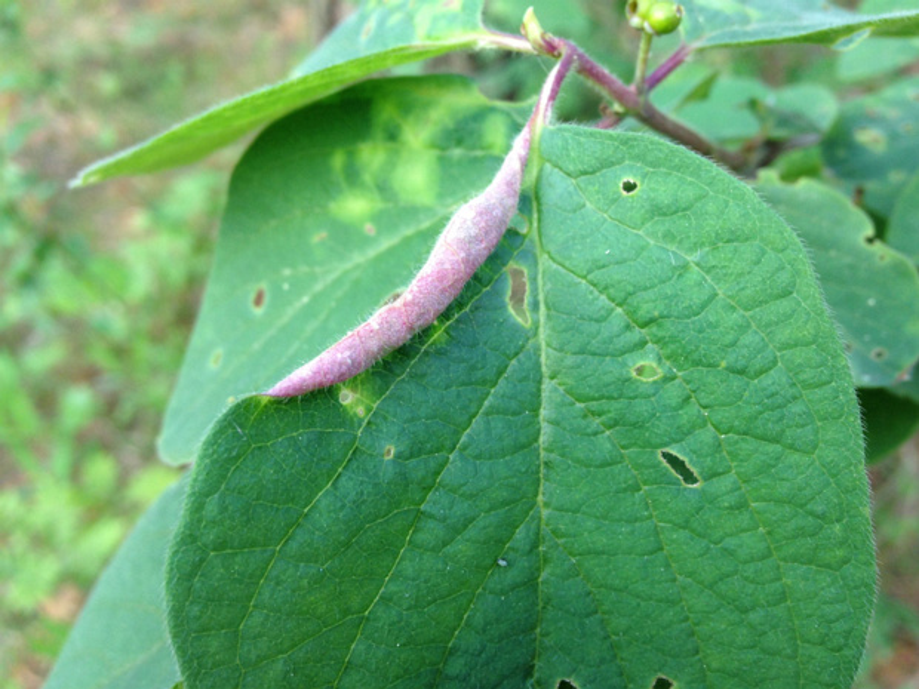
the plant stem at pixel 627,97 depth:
7 centimeters.
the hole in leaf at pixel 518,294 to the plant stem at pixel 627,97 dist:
2 centimeters.
